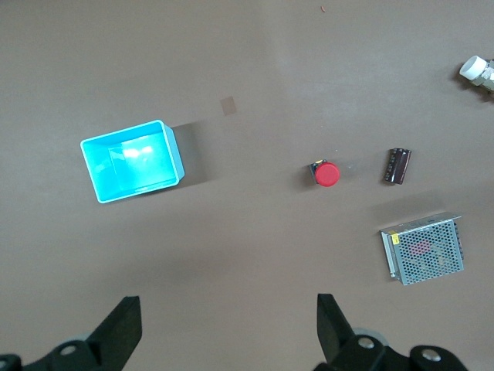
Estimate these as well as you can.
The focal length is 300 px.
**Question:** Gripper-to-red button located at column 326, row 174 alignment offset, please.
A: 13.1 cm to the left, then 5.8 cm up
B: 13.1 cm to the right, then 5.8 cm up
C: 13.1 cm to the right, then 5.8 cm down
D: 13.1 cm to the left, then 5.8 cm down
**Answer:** B

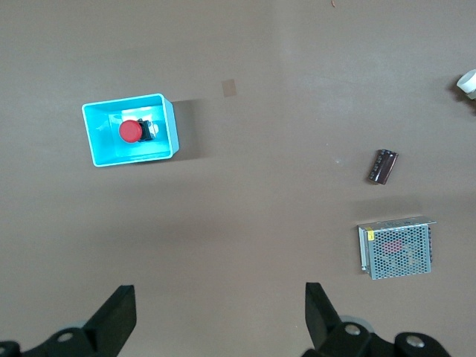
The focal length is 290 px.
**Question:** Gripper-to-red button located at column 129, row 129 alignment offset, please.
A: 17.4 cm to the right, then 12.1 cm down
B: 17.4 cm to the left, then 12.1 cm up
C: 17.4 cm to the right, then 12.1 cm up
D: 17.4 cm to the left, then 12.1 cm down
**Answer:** B

